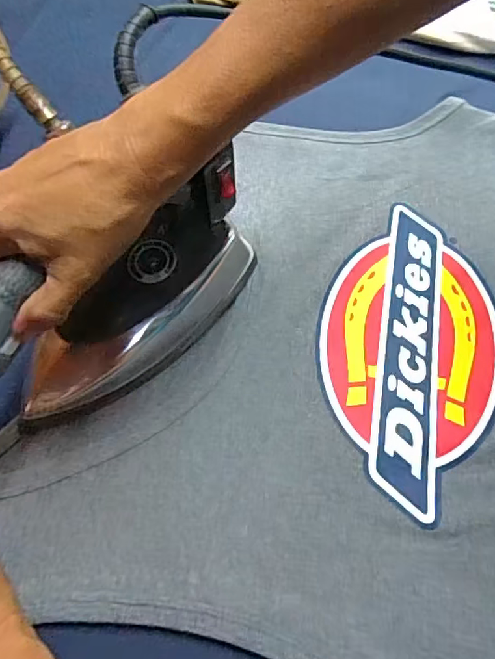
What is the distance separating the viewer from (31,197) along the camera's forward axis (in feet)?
0.837

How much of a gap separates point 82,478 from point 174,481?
5.8 cm

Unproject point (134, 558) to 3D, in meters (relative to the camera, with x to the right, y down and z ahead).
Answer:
(-0.062, 0.129, 0.337)

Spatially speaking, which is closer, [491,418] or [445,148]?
[491,418]

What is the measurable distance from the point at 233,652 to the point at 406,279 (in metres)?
0.264

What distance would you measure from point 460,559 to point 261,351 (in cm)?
18.1

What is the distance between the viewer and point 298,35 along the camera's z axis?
8.51 inches

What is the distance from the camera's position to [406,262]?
40.0 centimetres

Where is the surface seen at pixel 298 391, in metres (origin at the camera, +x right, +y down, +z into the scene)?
(0.038, 0.040, 0.369)

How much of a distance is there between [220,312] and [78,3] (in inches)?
17.23

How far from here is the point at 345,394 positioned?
0.365m

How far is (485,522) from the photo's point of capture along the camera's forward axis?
1.074 feet

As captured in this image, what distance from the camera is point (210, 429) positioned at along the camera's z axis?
36.3 cm

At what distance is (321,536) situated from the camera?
33.4cm

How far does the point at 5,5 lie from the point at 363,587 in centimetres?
65.5

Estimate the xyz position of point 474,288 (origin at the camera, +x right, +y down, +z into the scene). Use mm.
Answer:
(181, -34, 386)

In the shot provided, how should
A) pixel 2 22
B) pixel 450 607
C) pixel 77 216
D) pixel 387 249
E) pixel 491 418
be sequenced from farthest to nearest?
pixel 2 22, pixel 387 249, pixel 491 418, pixel 450 607, pixel 77 216

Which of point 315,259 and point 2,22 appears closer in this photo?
point 315,259

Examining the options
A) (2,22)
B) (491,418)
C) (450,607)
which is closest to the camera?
(450,607)

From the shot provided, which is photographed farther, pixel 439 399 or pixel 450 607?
pixel 439 399

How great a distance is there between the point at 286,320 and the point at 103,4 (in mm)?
448

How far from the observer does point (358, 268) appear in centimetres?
40.0

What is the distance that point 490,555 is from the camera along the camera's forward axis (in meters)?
0.322
